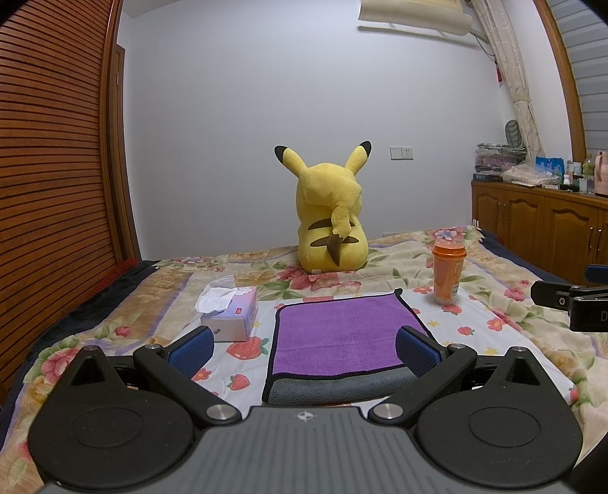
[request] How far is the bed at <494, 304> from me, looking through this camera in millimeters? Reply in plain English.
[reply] 588 mm.
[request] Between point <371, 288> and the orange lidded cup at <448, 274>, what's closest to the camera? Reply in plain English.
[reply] The orange lidded cup at <448, 274>, I think.
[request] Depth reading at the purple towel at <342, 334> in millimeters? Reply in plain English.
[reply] Around 519 mm.
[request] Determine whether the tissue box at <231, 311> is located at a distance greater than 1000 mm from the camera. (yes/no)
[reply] no
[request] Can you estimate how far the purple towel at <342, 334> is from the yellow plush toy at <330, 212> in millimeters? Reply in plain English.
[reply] ~468 mm
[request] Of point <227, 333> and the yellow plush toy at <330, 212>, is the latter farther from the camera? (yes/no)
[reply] yes
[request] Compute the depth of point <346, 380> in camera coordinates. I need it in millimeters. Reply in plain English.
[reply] 382 mm or so.
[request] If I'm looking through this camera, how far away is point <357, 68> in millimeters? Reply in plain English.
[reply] It's 1603 mm away.
